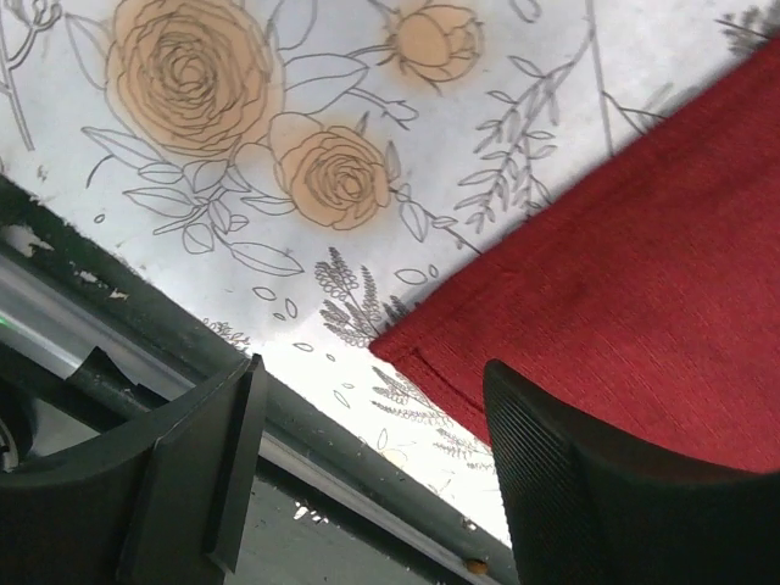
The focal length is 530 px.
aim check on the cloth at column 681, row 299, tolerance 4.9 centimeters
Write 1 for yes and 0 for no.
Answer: 0
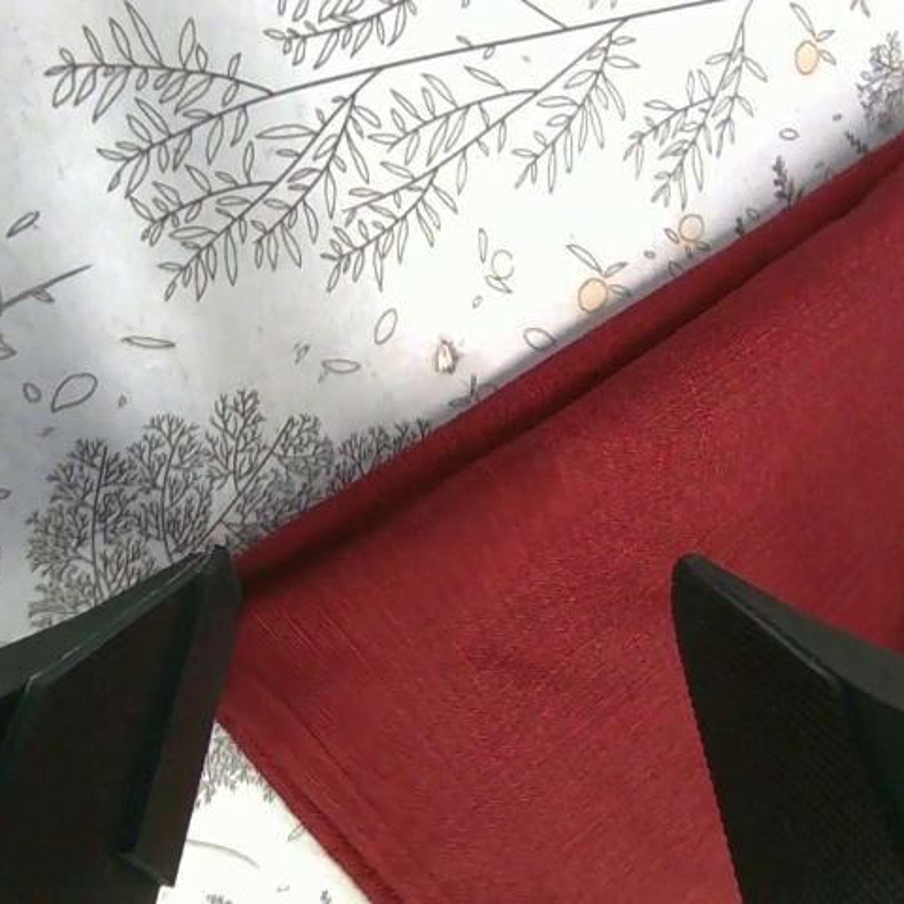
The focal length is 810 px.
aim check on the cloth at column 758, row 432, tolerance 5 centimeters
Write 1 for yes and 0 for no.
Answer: 0
